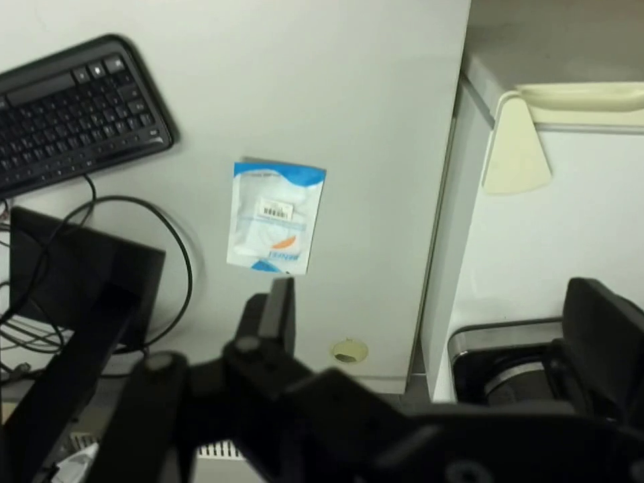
- How much distance separates the camera from point (139, 375) (centimeters)?
- around 10.6 centimetres
- The blue-white packet at (276, 217) to point (139, 375), how far (centimeters)?
- around 67.9 centimetres
- For this photo, is point (200, 299) or point (264, 75) closer to the camera?
- point (264, 75)
- Point (233, 61) or the blue-white packet at (276, 217), farther from camera?
- the blue-white packet at (276, 217)
- Any idea how far point (343, 37) is from point (264, 75) (centimeters)?
- around 12.0 centimetres
- What distance separates point (90, 56) from the camera (centimeters)?
- around 68.0 centimetres
- Give me the range from the camera to point (471, 292). Measure in centimeters.
- around 66.6 centimetres
- What distance separates point (343, 37) from the camera (centimeters)?
- around 65.1 centimetres
